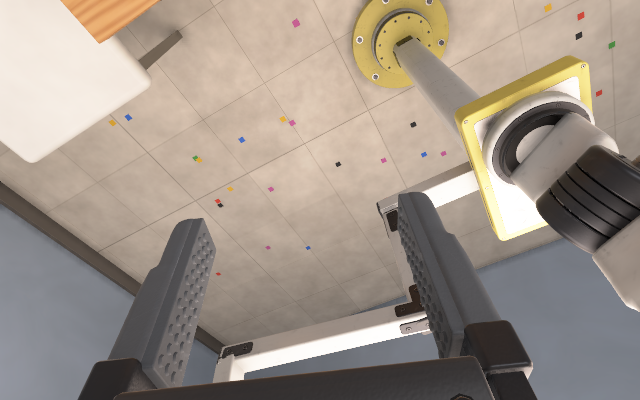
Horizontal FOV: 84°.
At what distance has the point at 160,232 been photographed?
1.898 m

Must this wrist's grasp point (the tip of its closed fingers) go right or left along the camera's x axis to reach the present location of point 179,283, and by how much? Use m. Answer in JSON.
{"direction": "left", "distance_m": 0.034}

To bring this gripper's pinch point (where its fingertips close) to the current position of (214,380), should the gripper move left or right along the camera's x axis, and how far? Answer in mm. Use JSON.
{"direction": "left", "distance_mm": 128}

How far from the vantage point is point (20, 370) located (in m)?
1.448

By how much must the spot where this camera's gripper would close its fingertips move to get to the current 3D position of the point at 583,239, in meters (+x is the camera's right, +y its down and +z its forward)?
(0.272, 0.031, 0.226)

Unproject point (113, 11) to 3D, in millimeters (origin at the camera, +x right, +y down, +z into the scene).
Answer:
(-371, -339, 634)

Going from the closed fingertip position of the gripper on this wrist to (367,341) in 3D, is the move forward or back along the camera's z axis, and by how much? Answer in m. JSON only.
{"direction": "forward", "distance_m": 0.309}

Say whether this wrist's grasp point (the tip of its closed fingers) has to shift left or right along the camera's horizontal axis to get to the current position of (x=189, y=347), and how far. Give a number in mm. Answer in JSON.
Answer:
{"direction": "left", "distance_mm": 32}

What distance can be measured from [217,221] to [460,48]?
54.79 inches

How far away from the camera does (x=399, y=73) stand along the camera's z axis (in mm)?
1332

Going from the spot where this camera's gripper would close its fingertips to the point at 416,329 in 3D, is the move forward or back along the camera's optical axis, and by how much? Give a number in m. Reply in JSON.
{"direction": "forward", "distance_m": 0.296}

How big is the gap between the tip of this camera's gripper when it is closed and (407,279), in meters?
0.373

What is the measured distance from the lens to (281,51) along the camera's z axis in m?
1.370

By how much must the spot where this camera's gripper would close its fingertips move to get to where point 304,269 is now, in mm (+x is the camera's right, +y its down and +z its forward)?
(-87, 410, 1995)

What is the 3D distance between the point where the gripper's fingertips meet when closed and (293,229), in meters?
1.810

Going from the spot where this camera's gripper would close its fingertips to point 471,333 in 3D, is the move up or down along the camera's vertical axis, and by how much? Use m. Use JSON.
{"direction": "down", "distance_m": 0.021}

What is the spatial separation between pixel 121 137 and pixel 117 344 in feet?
5.624

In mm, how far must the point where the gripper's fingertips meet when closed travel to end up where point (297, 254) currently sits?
1944

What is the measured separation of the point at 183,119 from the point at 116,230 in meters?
0.793

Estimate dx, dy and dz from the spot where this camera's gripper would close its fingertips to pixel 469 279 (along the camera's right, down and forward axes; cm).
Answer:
(4.4, 1.2, -4.0)
